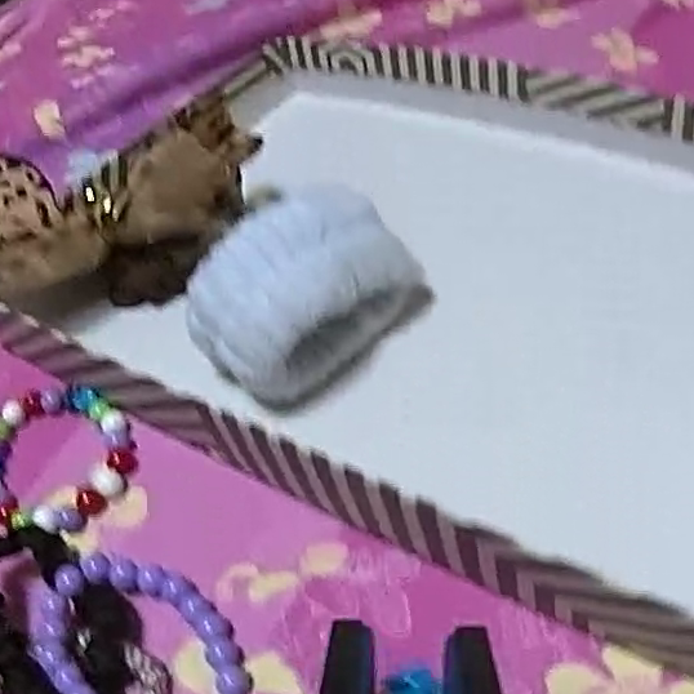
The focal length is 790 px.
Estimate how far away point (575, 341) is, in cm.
27.5
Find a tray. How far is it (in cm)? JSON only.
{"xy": [627, 416], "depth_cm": 25.1}
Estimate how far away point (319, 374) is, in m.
0.272
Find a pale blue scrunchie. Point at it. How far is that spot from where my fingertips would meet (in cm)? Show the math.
Where the fingertips would meet: at (402, 662), depth ≈ 12.9 cm
Pale blue scrunchie: at (305, 281), depth ≈ 24.6 cm
Ahead = object depth - fingertip depth = 24.6 - 12.9 = 11.7 cm
Right of the fingertips ≈ -3.0 cm
Down from the fingertips ≈ -8.8 cm
Total distance = √(ahead² + right² + down²) = √(11.7² + (-3.0)² + (-8.8)²) = 14.9 cm
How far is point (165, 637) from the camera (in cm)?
22.6
